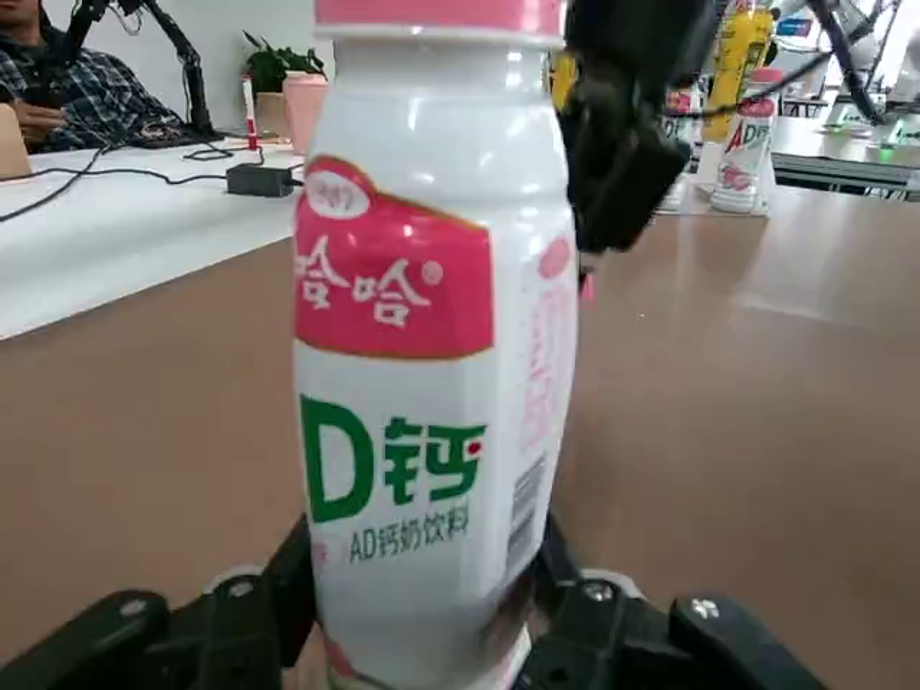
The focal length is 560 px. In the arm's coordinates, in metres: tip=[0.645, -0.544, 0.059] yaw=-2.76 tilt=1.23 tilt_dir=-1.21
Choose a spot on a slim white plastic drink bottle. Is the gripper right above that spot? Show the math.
Slim white plastic drink bottle: at (436, 258)
Spot straight below the gripper: (428, 668)
Gap right in the picture: about 0.000 m
Gap up in the picture: about -0.042 m, ignoring height (the point only appears above the landing spot because of the viewpoint)
Picture right, in the arm's axes = (cos(yaw), sin(yaw)) = (cos(-2.76), sin(-2.76)) = (-0.928, -0.372)
Picture up, in the arm's axes = (-sin(yaw), cos(yaw)) = (0.372, -0.928)
Move = gap right * picture right + gap up * picture up = 0.000 * (-0.928, -0.372) + (-0.042) * (0.372, -0.928) = (-0.016, 0.039) m
New position = tip + move = (0.645, -0.544) + (-0.016, 0.039) = (0.629, -0.505) m
Distance to move = sqrt((-0.016)^2 + 0.039^2) = 0.042 m
Lined up (within 0.02 m)? 0.042 >= 0.02, so no
